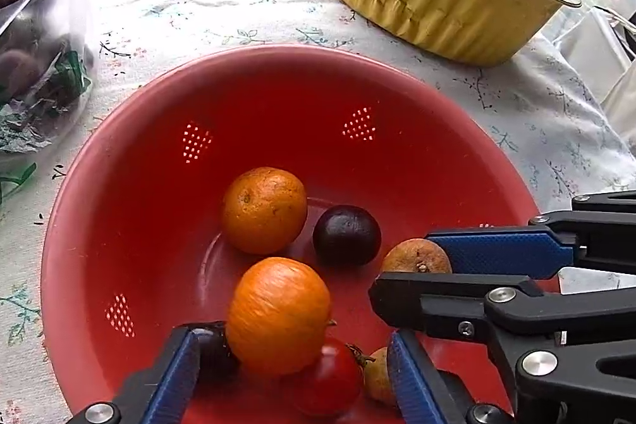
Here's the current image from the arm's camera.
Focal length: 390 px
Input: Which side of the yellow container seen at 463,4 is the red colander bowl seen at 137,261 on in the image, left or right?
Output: left
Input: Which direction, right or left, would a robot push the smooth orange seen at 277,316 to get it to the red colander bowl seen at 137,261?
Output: left
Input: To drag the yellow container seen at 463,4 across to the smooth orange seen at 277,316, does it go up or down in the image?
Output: down
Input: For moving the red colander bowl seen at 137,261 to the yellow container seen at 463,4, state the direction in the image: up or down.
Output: up
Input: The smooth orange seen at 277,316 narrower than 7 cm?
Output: Yes.
